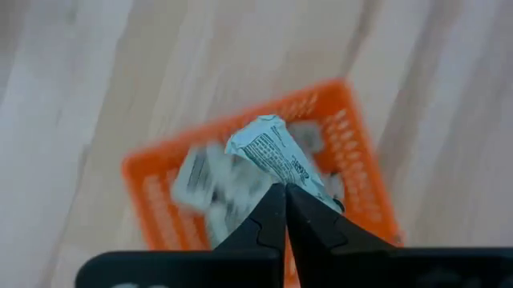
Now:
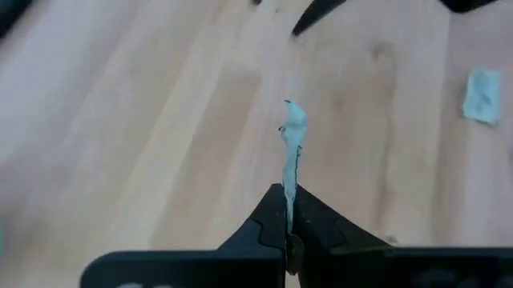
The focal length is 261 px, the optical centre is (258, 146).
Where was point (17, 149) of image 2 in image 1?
out of view
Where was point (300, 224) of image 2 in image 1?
on the gripper
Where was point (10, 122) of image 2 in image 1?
out of view
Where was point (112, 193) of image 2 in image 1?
out of view
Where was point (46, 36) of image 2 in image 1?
out of view
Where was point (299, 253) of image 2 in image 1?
on the gripper
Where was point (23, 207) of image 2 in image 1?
out of view
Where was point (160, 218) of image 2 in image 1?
out of view
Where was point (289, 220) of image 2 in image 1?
on the gripper
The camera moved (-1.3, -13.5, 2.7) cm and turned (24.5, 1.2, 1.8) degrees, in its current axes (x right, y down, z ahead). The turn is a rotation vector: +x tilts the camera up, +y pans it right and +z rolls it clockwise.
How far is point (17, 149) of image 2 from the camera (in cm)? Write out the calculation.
In image 1: out of view, so can't triangulate
Depth ≈ 28.4 cm
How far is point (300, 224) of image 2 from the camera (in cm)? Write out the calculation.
In image 1: it moves with the camera, so can't triangulate
Depth ≈ 8.0 cm
